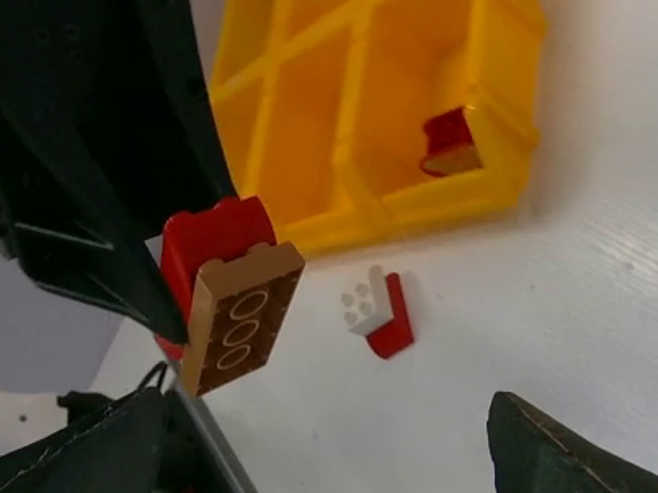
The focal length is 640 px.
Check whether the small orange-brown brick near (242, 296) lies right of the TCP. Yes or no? no
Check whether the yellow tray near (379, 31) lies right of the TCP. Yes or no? yes
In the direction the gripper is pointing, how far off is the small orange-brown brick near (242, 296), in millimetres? 41
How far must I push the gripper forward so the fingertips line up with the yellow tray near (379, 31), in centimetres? 40.7
